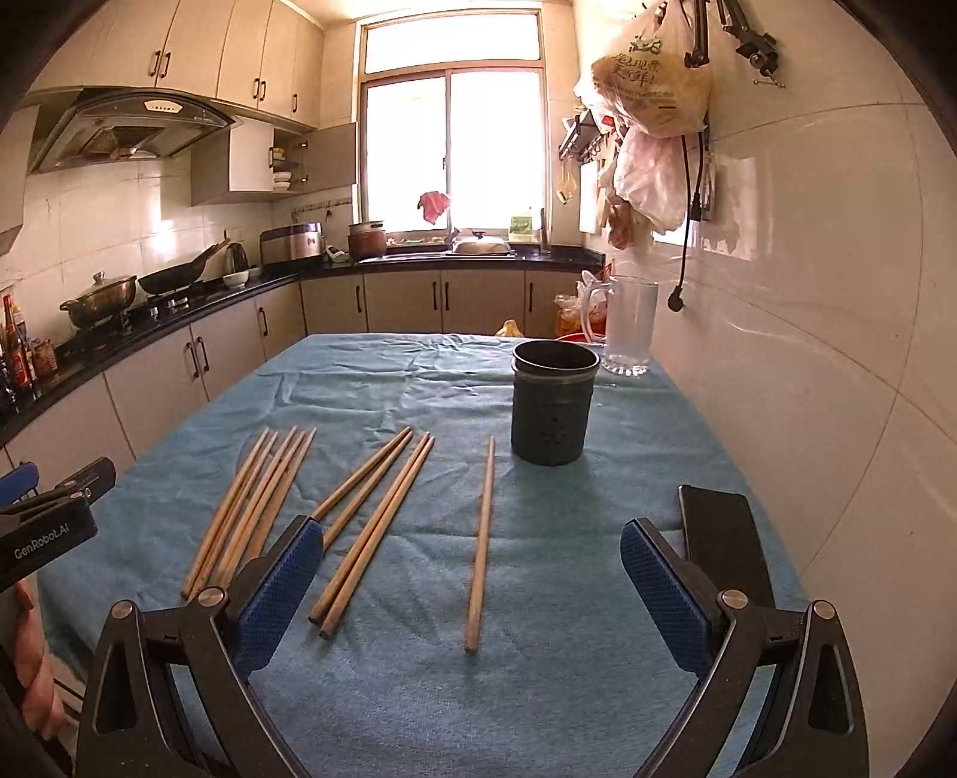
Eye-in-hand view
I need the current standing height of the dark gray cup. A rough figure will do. Roughly 0.10 metres
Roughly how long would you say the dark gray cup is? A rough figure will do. Roughly 0.12 metres
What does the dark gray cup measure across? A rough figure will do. Roughly 0.07 metres
